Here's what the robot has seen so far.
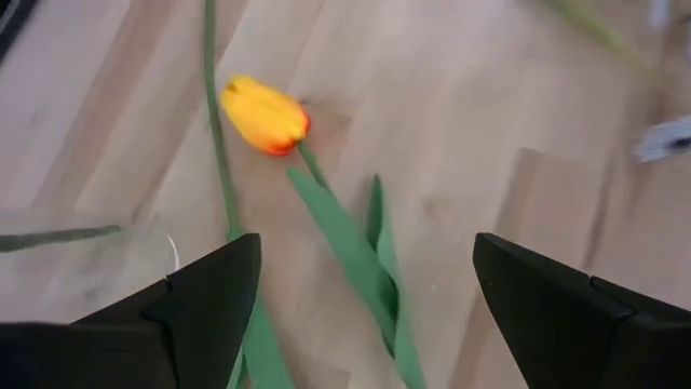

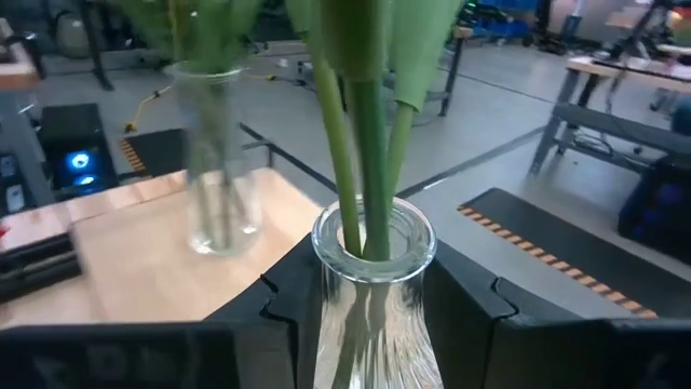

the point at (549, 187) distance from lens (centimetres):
252.1
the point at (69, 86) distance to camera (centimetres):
326.4
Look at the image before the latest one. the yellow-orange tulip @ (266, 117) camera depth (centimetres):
17.4
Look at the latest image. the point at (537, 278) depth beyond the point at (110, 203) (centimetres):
118.8
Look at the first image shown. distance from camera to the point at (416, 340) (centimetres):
16.8
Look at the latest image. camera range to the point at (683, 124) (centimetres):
211.8
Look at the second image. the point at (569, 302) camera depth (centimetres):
161.3
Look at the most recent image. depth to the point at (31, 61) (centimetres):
120.4
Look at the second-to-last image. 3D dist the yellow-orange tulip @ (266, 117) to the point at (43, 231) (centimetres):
14.5
